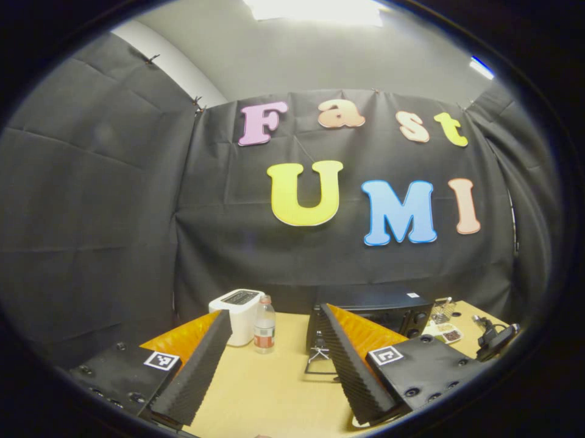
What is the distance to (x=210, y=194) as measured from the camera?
92.2 centimetres

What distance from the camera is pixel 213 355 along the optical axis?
3.26 inches

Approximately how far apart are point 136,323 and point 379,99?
1.899 meters

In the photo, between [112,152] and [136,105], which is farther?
[136,105]

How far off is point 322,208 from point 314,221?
0.074m

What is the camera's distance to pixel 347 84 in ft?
6.590

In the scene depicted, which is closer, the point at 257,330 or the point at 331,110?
the point at 257,330

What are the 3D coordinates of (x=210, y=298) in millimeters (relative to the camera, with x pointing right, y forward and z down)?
(-411, 862, 468)

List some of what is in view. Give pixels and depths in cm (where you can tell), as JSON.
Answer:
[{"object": "black electric oven", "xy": [374, 311], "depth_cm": 42.5}, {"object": "clear plastic bottle", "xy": [264, 333]}, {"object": "white toaster", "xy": [241, 315], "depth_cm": 49.6}]

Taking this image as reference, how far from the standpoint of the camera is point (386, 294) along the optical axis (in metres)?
0.534

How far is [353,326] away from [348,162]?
2.970ft

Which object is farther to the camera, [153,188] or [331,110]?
[331,110]

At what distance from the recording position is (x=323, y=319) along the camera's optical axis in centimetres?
13.3

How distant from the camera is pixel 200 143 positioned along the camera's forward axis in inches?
40.16

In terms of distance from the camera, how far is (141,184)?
652 mm

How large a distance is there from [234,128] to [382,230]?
1.057 meters

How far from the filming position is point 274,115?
3.410 ft

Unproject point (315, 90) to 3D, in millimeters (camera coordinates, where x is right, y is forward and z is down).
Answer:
(190, 1054, -986)
